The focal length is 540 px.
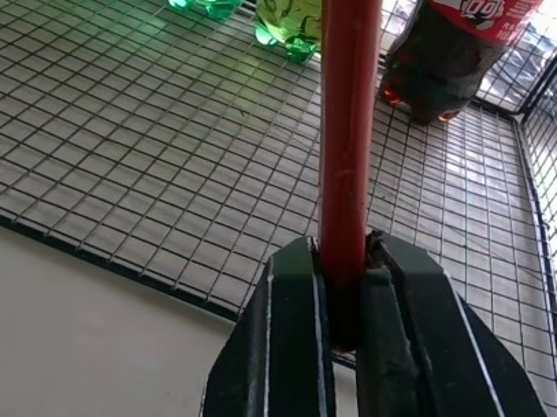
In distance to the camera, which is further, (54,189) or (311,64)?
(311,64)

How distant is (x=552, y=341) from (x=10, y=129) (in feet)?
0.831

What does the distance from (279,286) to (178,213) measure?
0.505ft

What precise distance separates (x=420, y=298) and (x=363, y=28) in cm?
3.7

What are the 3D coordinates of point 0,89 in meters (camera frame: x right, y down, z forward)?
(-0.128, -0.055, 0.247)

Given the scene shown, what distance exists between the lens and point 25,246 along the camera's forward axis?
0.192 metres

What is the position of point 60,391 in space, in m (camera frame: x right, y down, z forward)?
(-0.064, 0.054, 0.160)

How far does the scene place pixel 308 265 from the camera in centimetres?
8.3

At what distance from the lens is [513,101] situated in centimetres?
38.9

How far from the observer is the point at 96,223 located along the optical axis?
20.8 centimetres

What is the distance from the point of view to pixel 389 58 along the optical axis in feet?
1.140

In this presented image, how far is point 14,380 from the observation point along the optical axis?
158mm

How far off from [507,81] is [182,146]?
0.830ft

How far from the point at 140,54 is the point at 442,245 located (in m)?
0.196

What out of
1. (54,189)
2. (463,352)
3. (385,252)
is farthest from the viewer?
(54,189)

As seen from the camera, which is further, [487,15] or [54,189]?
[487,15]

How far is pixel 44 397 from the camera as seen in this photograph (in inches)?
6.17

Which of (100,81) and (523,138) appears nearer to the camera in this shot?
(100,81)

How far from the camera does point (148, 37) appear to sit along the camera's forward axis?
1.051 ft

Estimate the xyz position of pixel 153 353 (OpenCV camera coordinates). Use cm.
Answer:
(-4.1, 4.8, 17.9)

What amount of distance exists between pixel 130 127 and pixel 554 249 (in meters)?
0.230

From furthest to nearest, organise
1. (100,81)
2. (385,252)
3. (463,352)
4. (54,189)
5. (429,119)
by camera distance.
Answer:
1. (429,119)
2. (100,81)
3. (54,189)
4. (385,252)
5. (463,352)

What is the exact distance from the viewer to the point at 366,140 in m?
0.078
